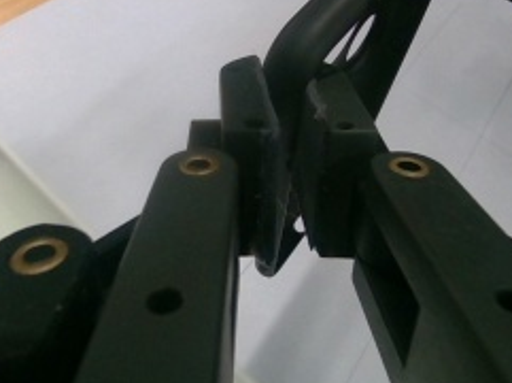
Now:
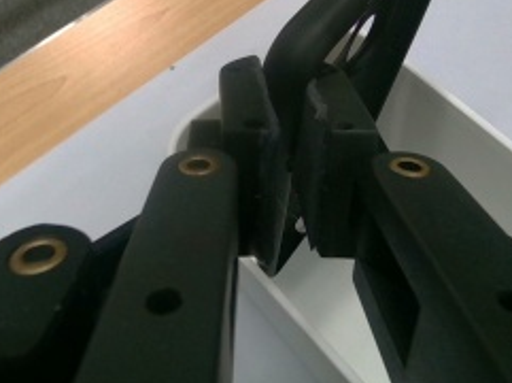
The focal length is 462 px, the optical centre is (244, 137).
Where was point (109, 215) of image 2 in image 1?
out of view
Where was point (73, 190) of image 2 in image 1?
out of view
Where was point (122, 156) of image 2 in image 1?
out of view
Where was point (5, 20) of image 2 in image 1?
out of view
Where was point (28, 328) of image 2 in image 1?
on the gripper
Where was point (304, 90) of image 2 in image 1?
on the gripper
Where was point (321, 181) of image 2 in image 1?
on the gripper
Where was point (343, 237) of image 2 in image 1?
on the gripper
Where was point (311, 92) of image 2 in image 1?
on the gripper
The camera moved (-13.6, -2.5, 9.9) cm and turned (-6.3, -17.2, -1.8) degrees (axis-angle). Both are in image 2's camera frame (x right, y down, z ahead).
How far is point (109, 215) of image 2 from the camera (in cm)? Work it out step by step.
In image 1: out of view, so can't triangulate
Estimated depth ≈ 25.1 cm
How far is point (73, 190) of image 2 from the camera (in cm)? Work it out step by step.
In image 1: out of view, so can't triangulate
Estimated depth ≈ 26.1 cm
